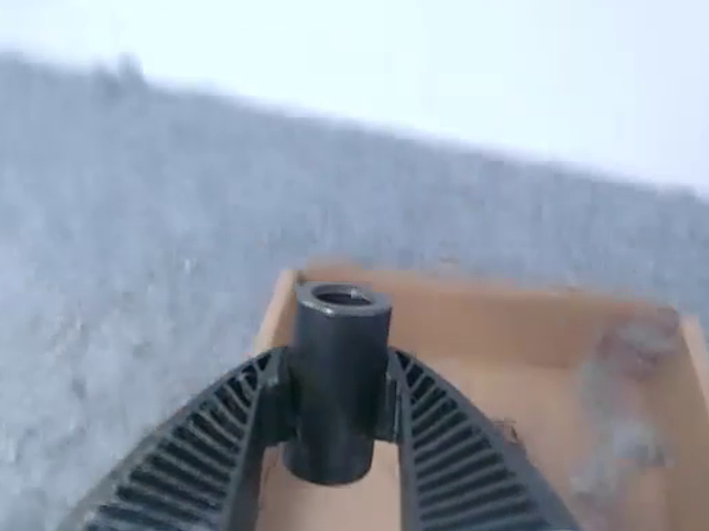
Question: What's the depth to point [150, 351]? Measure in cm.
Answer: About 27.6 cm.

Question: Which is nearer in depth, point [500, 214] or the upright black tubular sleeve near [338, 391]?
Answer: The upright black tubular sleeve near [338, 391].

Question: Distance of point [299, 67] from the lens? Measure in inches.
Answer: About 15.5 in.

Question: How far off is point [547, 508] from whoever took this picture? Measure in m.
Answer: About 0.083 m.

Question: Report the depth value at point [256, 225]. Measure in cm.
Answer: About 33.5 cm.

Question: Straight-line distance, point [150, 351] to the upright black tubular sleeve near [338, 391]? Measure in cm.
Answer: About 18.5 cm.

